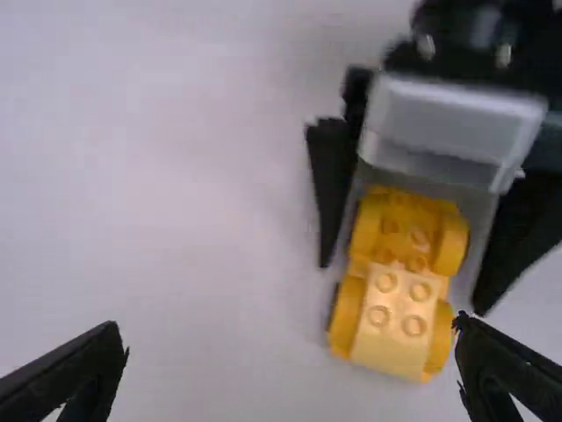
How much more must the gripper move forward for its fingers to be level with the car at pixel x=404, y=224 in cm? A rough figure will do.
Answer:
10
Question for the scene: gripper goes 8 cm ahead in its facing direction — is the pale yellow brick at pixel x=397, y=309 still beyond it? True or false?
Answer:
False
gripper has to go left to reach the pale yellow brick at pixel x=397, y=309? True or false?
Answer:
False
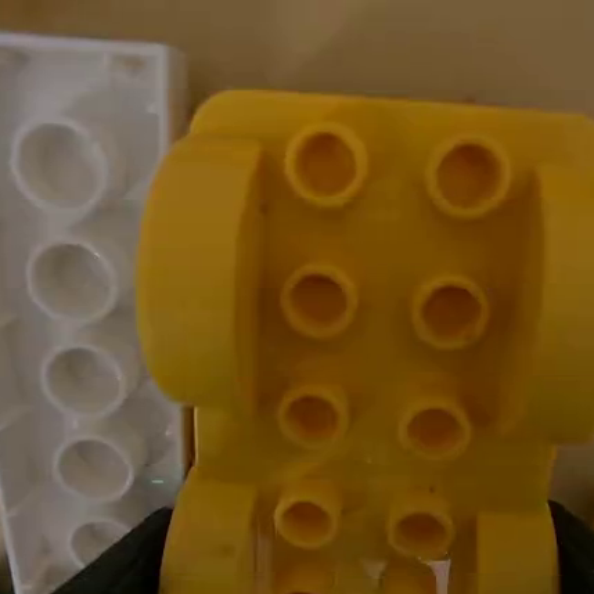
Question for the scene: gripper goes 2 cm ahead in its facing direction — is the long white brick at pixel x=74, y=284 still beyond it? True or false?
Answer:
False
gripper has to go left to reach the long white brick at pixel x=74, y=284? True or false?
Answer:
True
